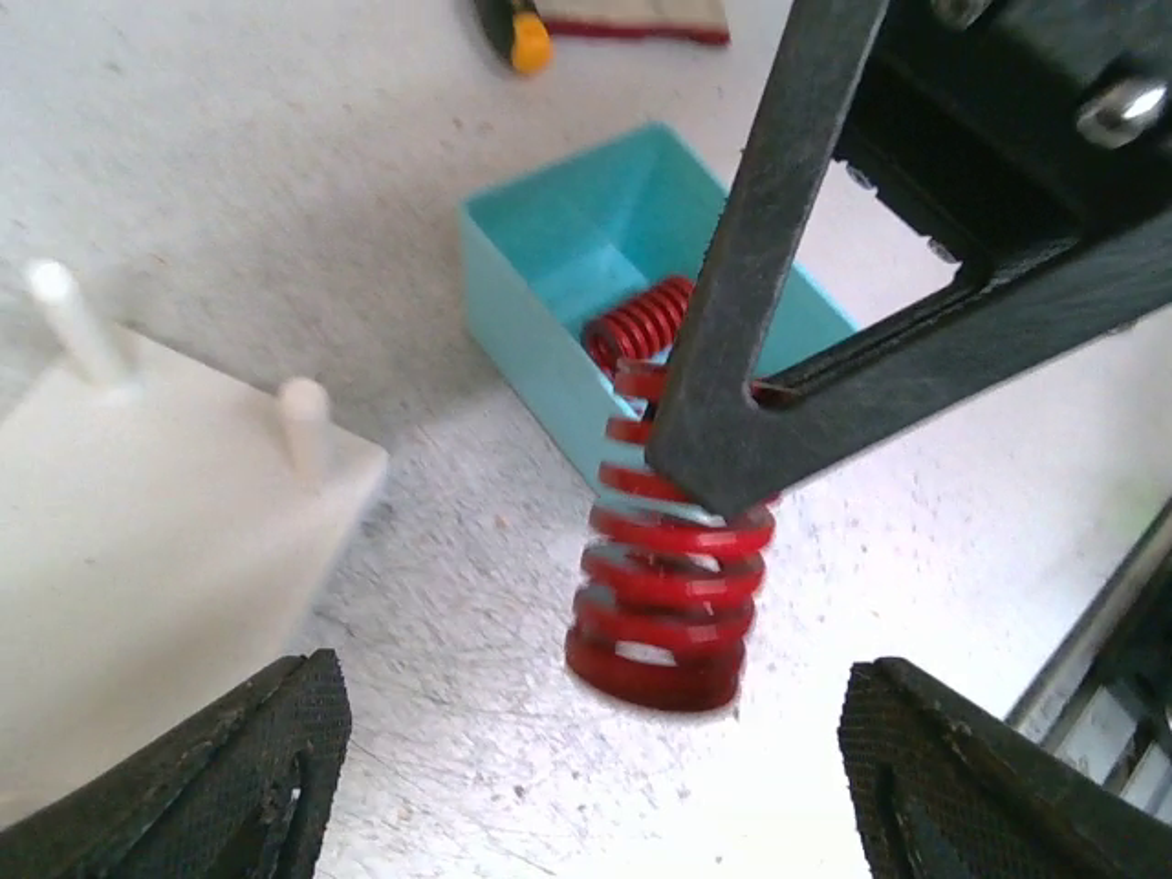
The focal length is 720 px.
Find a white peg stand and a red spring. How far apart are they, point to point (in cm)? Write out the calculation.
White peg stand: at (169, 548), depth ~ 23.5 cm
Red spring: at (641, 328), depth ~ 30.5 cm
Offset in the image plane ~ 18.2 cm
Depth offset = 30.5 - 23.5 = 7.0 cm
Straight-line distance = sqrt(offset in the image plane**2 + depth offset**2) = sqrt(18.2**2 + 7.0**2) = 19.5 cm
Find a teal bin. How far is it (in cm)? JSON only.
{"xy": [563, 242], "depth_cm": 32.2}
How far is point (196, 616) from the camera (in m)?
0.23
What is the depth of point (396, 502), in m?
0.28
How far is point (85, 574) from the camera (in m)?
0.23
